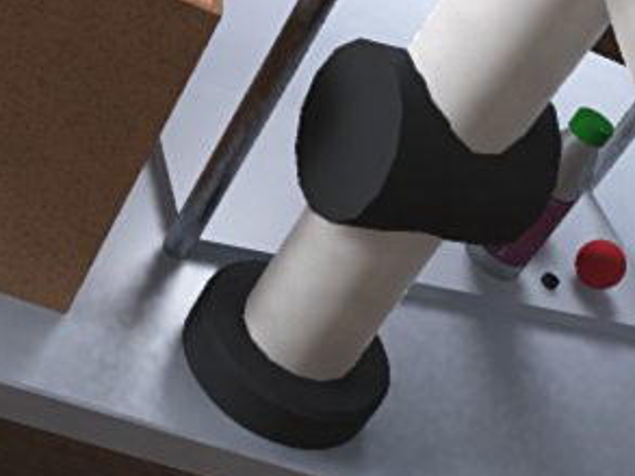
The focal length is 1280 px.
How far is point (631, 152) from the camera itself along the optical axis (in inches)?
51.13

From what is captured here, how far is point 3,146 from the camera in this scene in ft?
2.20

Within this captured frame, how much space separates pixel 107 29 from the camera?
2.062ft

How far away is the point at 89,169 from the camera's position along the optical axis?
0.68 meters

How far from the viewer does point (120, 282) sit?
79.0 centimetres

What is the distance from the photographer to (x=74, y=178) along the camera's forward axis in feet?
2.25

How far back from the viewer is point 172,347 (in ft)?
2.53

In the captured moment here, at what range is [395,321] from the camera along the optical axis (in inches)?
35.31
